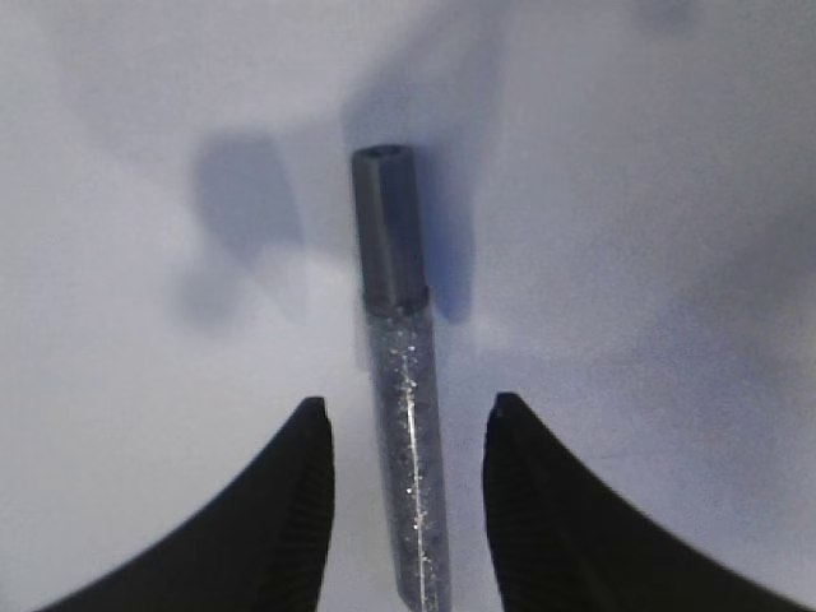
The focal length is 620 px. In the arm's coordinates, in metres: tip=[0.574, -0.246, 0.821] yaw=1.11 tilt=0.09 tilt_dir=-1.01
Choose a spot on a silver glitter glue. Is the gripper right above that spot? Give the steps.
Silver glitter glue: pixel (397, 320)
Where the gripper would land: (406, 371)
Offset right in the image ≈ -0.003 m
Offset up in the image ≈ 0.012 m
Image right, in the arm's axes = (cos(yaw), sin(yaw)) = (cos(1.11), sin(1.11)) = (0.445, 0.896)
Image up, in the arm's axes = (-sin(yaw), cos(yaw)) = (-0.896, 0.445)
Move = offset right × image right + offset up × image up = -0.003 × (0.445, 0.896) + 0.012 × (-0.896, 0.445) = (-0.012, 0.003) m
New position = tip + move = (0.574, -0.246) + (-0.012, 0.003) = (0.562, -0.243) m
Distance to move = √((-0.012)² + 0.003²) = 0.012 m
Lined up (within 0.02 m)? 0.012 < 0.02, so yes
